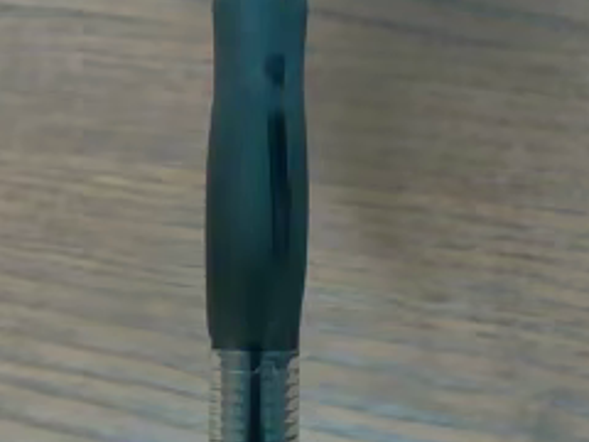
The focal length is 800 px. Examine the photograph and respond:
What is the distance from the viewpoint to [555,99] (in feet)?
0.85

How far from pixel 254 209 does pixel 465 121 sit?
0.622 feet

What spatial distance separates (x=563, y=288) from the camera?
0.819 feet

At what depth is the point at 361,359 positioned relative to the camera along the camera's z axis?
0.827 feet

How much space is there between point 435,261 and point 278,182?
17.8 cm

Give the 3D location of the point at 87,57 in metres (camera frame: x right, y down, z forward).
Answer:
(-0.072, -0.056, 0.278)

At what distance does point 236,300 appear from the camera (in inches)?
3.29

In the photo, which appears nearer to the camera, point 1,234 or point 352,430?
point 352,430

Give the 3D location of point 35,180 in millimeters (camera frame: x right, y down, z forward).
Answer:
(-90, -14, 273)

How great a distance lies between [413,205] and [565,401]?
0.08m

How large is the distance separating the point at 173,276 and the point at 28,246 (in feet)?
0.17

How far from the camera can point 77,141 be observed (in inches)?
10.77

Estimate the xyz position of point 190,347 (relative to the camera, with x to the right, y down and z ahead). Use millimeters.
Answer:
(-34, 42, 258)

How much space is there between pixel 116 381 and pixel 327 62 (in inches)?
4.97

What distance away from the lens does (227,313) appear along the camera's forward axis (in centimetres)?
8.4

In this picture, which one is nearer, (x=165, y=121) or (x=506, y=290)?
(x=506, y=290)

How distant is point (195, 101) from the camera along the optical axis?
271 millimetres

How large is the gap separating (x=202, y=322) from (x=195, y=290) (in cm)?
1.1

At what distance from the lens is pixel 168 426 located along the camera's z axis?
0.25 m

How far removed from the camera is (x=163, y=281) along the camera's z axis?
0.26 meters
